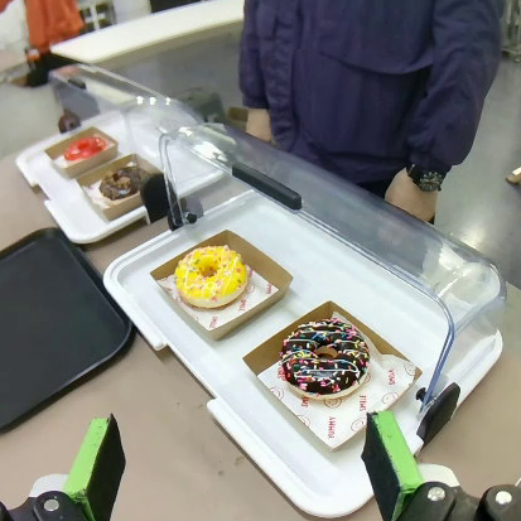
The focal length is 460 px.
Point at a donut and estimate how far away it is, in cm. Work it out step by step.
Position in the image: (326, 353)
Endpoints: (282, 366), (369, 351)
Size in pixels = sqrt((369 - 282)^2 + (366 - 351)^2) = 88 px
True size: about 9.1 cm
Depth = focal length * true size / size in pixels = 460 * 9.1 / 88 = 47.6 cm
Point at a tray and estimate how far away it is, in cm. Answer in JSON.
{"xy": [28, 322], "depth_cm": 57.6}
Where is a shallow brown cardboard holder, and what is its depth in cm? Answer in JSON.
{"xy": [261, 265], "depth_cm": 59.6}
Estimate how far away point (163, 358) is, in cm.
52.1
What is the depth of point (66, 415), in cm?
46.7
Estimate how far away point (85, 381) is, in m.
0.499
